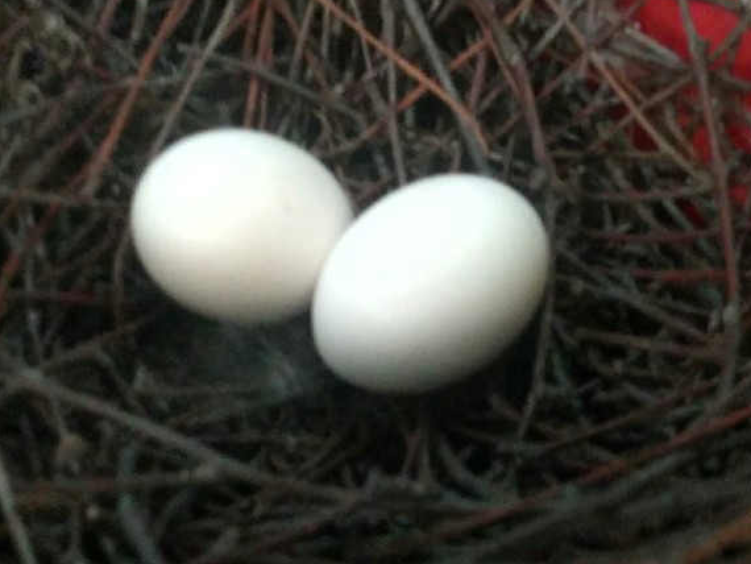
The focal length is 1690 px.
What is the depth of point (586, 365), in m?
0.266
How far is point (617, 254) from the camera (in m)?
0.279
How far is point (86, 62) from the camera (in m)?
0.262
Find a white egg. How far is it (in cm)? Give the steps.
Pixel: (430, 283)
Endpoints: (324, 360), (535, 210)
Apparent size = sqrt((535 - 324)^2 + (360 - 210)^2) = 259 px
Actual size ≈ 3.7 cm
Distance from the camera = focal length * actual size / apparent size = 1690 * 3.7 / 259 = 24.1 cm
